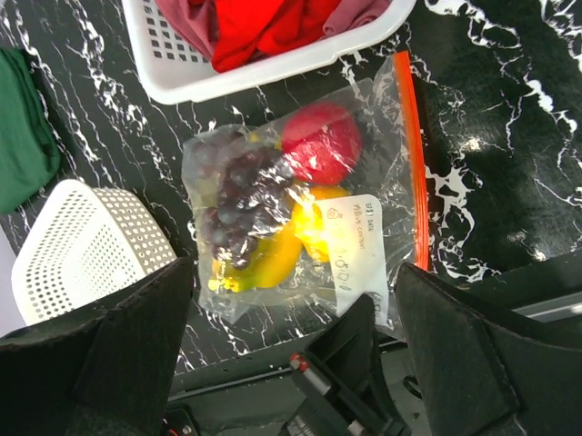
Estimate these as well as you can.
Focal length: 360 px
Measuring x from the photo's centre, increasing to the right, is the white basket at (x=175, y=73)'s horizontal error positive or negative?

Negative

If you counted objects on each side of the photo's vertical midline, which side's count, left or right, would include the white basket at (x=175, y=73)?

Left

